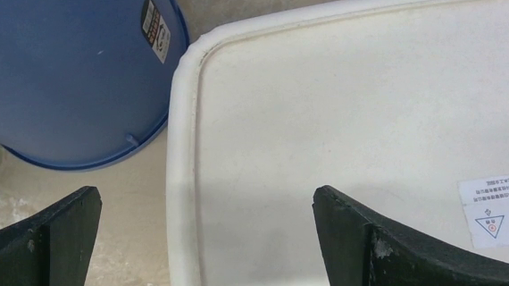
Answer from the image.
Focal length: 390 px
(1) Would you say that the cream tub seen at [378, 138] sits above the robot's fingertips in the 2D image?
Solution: yes
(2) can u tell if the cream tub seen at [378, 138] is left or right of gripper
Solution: right
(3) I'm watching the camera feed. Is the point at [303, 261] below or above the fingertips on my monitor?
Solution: below
